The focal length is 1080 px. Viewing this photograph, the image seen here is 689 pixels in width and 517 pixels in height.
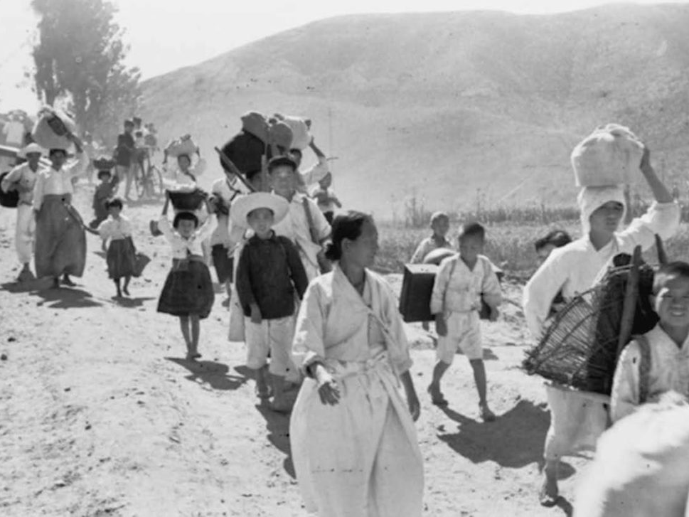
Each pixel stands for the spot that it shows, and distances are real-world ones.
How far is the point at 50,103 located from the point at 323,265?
36509 mm

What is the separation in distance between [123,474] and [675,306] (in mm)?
3224

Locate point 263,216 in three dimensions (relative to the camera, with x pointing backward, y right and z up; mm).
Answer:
(-7538, -567, 294)

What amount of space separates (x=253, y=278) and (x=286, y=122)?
202cm

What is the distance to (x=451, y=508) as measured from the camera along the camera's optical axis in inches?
251

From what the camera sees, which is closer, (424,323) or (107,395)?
(107,395)

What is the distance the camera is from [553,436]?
18.1ft

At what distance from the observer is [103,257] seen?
16972 mm

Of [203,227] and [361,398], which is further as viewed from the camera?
[203,227]

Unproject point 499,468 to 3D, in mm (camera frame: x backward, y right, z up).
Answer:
(-7167, 1032, -1397)

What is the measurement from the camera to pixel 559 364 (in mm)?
4777

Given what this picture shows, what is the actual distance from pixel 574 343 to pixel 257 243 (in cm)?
336

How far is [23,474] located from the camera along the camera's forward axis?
6075 mm

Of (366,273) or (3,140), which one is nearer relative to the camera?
(366,273)

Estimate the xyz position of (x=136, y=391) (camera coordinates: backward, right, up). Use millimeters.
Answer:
(-7609, -1465, -939)

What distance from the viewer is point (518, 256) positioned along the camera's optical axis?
1795 cm

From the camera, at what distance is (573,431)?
17.5ft

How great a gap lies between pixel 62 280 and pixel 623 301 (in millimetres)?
10433

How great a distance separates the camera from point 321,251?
795 cm

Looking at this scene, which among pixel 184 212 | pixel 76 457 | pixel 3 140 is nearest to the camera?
pixel 76 457

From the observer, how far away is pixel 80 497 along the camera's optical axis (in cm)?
564

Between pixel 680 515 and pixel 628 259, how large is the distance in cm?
253

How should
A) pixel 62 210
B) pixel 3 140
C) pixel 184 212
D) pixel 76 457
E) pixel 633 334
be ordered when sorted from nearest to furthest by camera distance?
pixel 633 334 < pixel 76 457 < pixel 184 212 < pixel 62 210 < pixel 3 140
